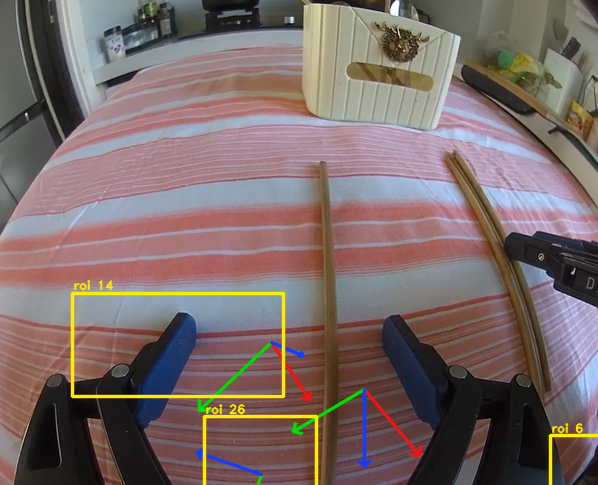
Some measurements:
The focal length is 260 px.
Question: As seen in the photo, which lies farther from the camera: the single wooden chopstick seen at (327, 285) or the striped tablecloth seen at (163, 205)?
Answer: The striped tablecloth lies farther out.

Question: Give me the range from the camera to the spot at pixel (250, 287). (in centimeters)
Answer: Roughly 12.5 centimeters from the viewpoint.

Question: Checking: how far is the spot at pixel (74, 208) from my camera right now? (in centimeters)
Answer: About 15.7 centimeters.

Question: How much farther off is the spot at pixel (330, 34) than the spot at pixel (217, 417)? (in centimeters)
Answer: by 9.2 centimeters

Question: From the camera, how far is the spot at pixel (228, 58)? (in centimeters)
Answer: I'd estimate 44.5 centimeters.

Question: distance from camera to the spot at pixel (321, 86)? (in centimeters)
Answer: Depth: 22.2 centimeters.

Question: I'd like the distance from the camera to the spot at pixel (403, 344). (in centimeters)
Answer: Estimated at 8.9 centimeters.

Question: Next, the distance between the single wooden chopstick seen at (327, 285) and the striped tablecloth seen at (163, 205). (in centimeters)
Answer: It comes to 12.1 centimeters.

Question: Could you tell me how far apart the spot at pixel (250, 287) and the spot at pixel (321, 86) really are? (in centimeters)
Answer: It comes to 20.7 centimeters.

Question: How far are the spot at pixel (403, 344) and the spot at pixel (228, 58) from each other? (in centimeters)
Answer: roughly 59.8 centimeters

